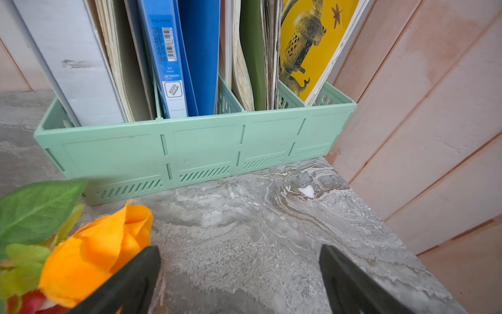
Question: left/right + up/down from the gripper's centerline to the orange rose
(Unit: m)
Answer: left: 0.093 / down: 0.011

Question: Find the depth of the orange rose. (Unit: m) Digits only.
Answer: 0.104

